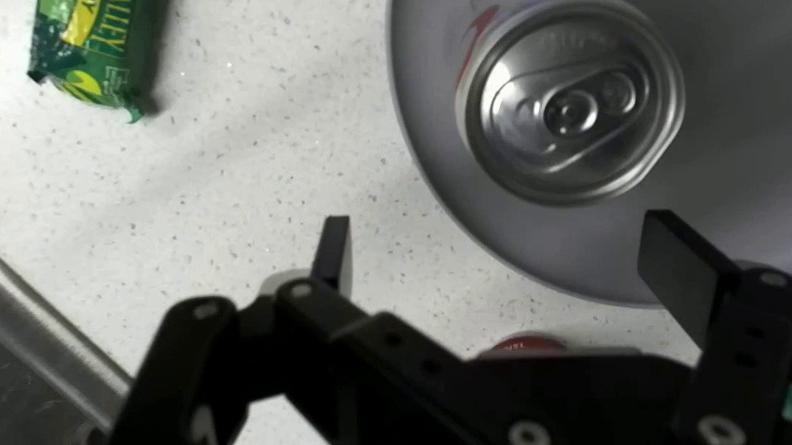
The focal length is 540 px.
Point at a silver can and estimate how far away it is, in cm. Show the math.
Position in the image: (571, 90)
Edges: (456, 93), (682, 79)
Apparent size = √((682 - 456)² + (93 - 79)²) = 226 px
True size ≈ 5.4 cm
Depth = focal length · true size / apparent size = 540 · 5.4 / 226 = 12.9 cm
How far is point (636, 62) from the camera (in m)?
0.129
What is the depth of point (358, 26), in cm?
23.3
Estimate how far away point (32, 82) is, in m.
0.248
